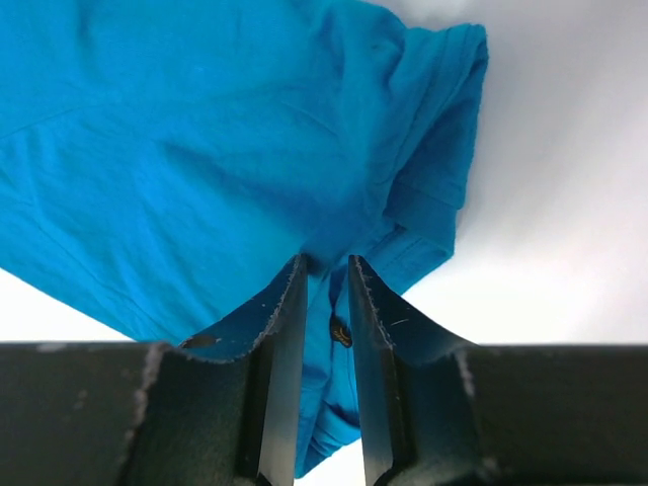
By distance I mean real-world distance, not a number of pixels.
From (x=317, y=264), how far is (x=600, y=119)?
0.109m

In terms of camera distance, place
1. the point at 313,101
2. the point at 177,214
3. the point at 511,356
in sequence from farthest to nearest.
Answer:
the point at 177,214 → the point at 313,101 → the point at 511,356

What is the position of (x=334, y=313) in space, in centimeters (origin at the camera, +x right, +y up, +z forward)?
(0.3, -3.1, 18.3)

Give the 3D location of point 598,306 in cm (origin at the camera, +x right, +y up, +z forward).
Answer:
(10.0, -2.2, 14.5)

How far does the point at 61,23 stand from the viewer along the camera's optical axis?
14.3 centimetres

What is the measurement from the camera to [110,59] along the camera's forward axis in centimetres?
14.4

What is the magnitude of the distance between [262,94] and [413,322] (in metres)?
0.095

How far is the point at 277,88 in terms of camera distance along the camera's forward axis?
13.4 cm

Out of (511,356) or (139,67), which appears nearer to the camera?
(511,356)

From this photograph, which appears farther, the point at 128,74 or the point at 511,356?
the point at 128,74

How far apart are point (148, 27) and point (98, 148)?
68 millimetres

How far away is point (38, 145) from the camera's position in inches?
7.16

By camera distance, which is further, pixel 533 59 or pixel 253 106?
pixel 253 106

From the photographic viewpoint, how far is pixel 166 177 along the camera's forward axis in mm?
174

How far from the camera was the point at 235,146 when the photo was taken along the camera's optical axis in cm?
15.6

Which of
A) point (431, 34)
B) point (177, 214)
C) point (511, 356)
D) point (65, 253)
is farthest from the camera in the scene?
point (65, 253)

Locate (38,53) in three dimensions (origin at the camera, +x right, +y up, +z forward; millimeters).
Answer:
(-113, 75, 153)

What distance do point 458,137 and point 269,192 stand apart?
7.5 centimetres

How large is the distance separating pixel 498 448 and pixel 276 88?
12.6 cm

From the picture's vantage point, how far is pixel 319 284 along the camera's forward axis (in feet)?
0.565

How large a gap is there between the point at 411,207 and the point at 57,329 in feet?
1.001

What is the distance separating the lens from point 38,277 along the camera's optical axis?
27.3cm

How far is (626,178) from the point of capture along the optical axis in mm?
122
